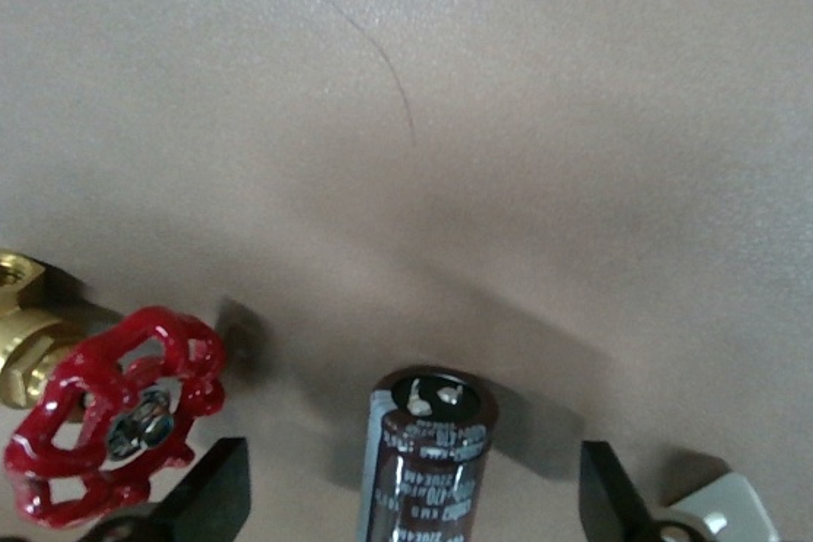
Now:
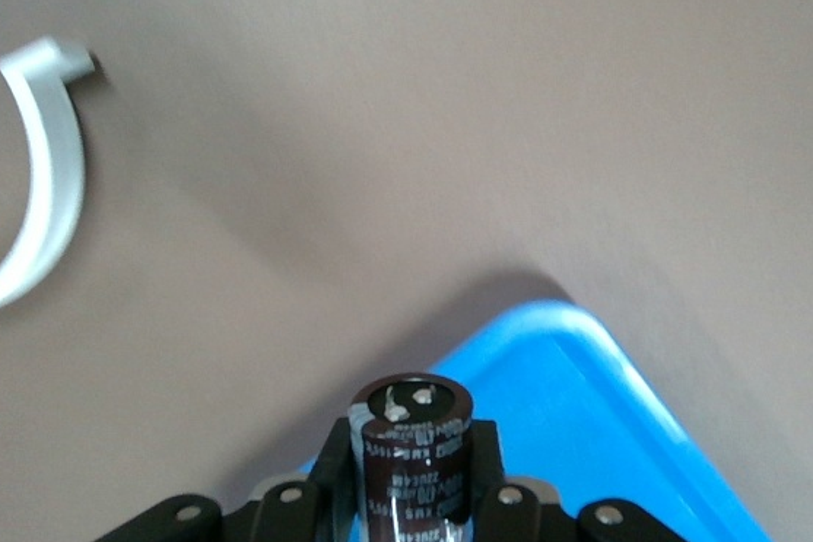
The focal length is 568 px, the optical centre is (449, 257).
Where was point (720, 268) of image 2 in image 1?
out of view
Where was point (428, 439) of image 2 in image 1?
moved
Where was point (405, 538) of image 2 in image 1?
moved
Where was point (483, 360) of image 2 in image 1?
out of view
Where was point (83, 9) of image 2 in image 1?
[712, 407]
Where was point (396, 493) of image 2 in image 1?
moved
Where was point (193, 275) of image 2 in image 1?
out of view
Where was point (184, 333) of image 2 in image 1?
out of view
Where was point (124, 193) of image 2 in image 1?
out of view
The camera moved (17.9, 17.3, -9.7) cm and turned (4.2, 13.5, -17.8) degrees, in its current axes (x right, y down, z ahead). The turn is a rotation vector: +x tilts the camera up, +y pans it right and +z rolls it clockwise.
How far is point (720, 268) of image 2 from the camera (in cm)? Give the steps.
Same point in image 1: out of view, so can't triangulate
Depth: about 29.5 cm
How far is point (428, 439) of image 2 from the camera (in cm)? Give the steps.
Same point in image 1: it moved, so can't triangulate
Depth: about 12.6 cm
